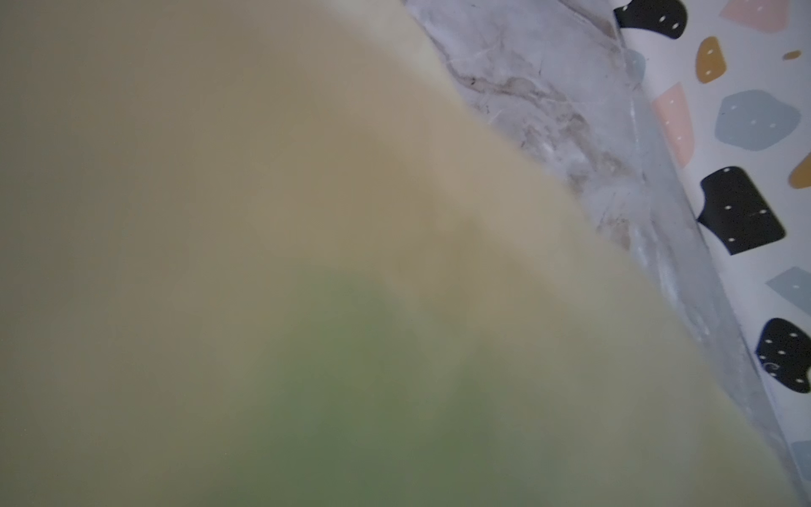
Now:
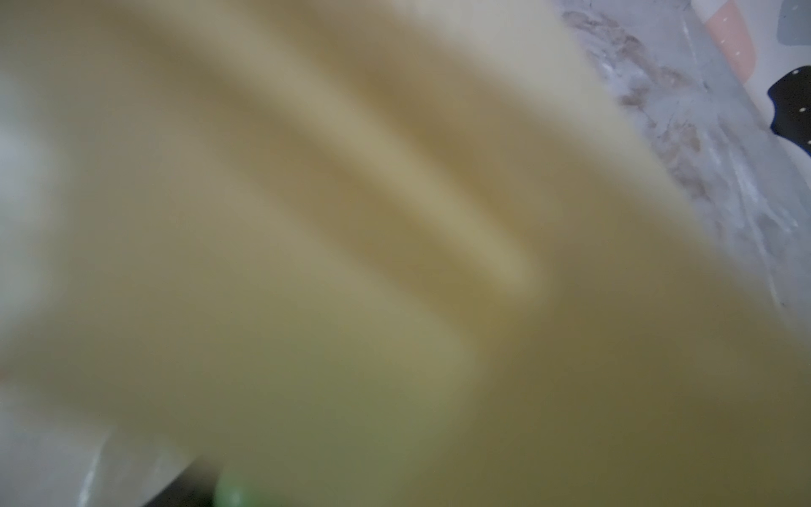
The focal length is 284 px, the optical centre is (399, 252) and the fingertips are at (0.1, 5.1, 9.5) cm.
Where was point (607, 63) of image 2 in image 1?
[548, 142]
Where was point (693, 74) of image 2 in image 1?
[633, 162]
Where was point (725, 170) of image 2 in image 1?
[651, 272]
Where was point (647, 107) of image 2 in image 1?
[584, 198]
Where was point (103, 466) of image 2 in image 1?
out of view
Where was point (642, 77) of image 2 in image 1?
[583, 163]
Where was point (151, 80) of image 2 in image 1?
out of view
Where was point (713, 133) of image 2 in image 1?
[644, 231]
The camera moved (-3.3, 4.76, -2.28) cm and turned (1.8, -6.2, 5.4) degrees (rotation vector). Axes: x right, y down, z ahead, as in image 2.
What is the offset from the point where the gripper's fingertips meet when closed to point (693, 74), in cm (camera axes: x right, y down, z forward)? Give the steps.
Same point in image 1: (633, 162)
Lens distortion: small, but non-square pixels can throw off triangulation
Depth: about 18.7 cm
Right of the camera: about 19.4 cm
Down from the camera: about -11.0 cm
Offset = (right, down, depth) - fingertips = (19.4, -11.0, 18.7) - (0.1, 5.1, 9.5) = (19.3, -16.1, 9.2) cm
Is that point where the fingertips would close? no
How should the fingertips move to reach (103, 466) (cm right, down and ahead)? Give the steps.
Same point in image 1: out of view, so can't triangulate
Depth: about 8.7 cm
Right of the camera: about -9.1 cm
Down from the camera: about 6.2 cm
Offset = (right, down, depth) - fingertips = (-9.1, 6.2, 8.7) - (0.1, 5.1, 9.5) = (-9.2, 1.1, -0.8) cm
Is that point where the fingertips would close? no
